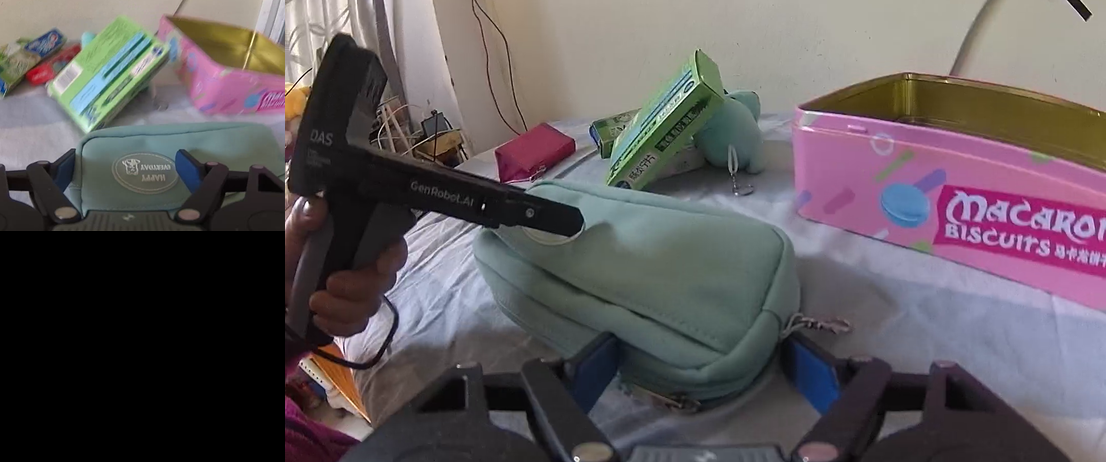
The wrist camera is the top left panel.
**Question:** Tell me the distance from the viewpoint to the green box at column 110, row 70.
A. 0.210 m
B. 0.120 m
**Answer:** A. 0.210 m

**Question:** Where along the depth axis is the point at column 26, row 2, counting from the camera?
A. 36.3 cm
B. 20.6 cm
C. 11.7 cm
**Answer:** A. 36.3 cm

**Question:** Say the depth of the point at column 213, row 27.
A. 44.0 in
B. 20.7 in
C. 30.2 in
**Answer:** B. 20.7 in

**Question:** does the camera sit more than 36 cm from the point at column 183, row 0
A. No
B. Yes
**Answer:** B. Yes

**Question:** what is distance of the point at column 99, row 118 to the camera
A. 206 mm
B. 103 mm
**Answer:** A. 206 mm

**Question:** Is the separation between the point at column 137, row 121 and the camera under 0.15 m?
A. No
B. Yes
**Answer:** A. No

